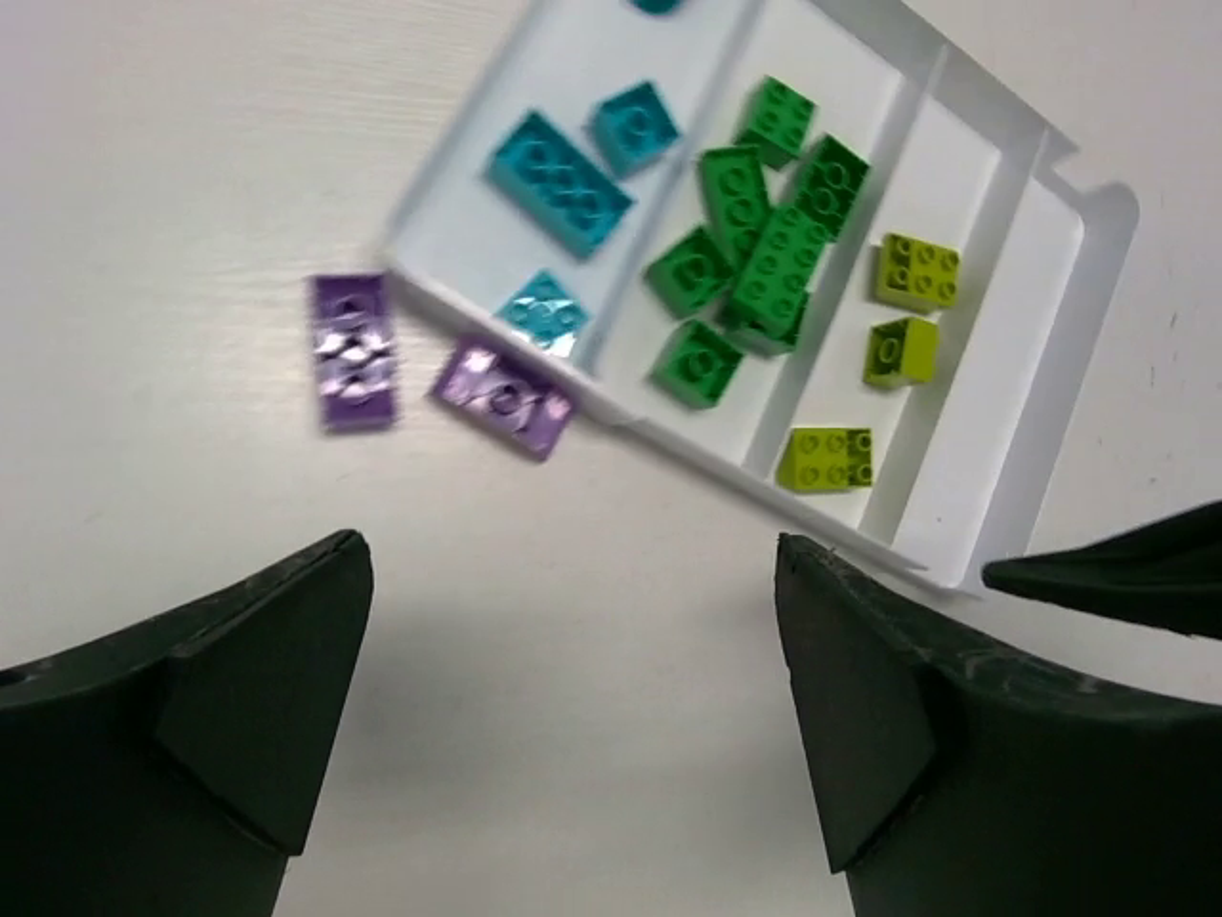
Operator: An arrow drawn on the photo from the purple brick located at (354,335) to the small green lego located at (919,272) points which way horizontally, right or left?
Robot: Right
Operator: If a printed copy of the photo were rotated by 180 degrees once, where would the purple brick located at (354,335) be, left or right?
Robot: Right
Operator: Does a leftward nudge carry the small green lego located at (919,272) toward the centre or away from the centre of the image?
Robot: Toward the centre
